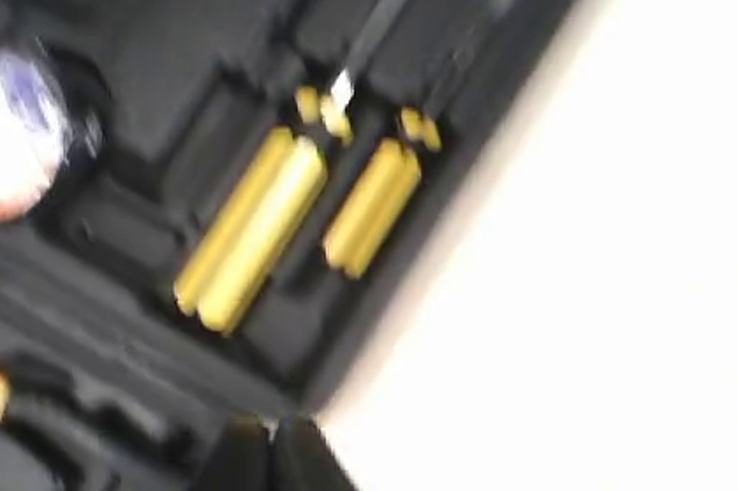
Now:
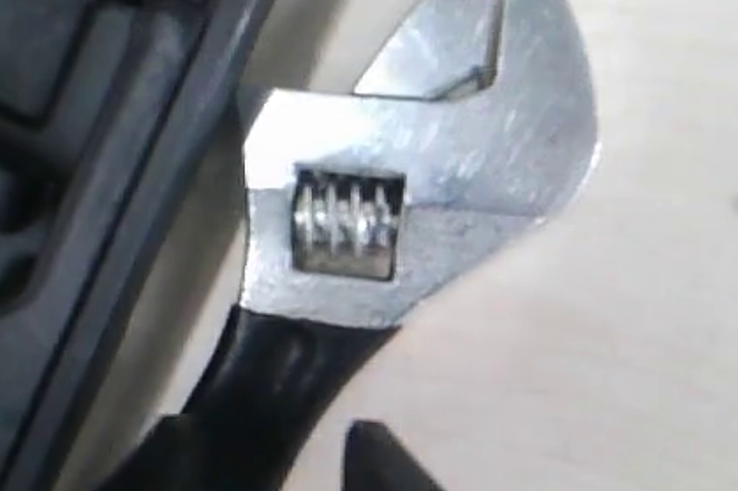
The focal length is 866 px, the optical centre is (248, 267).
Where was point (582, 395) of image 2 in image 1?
out of view
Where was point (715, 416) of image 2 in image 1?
out of view
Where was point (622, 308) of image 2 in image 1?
out of view
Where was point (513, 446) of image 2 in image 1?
out of view
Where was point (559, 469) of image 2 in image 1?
out of view
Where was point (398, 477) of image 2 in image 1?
on the gripper
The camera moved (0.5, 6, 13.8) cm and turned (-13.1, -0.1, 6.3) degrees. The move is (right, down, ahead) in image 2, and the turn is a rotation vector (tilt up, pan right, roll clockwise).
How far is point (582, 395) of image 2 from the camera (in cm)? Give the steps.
Match in image 1: out of view, so can't triangulate
Estimated depth: about 13.5 cm
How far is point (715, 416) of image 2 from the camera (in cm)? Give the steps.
Match in image 1: out of view, so can't triangulate
Estimated depth: about 13.3 cm
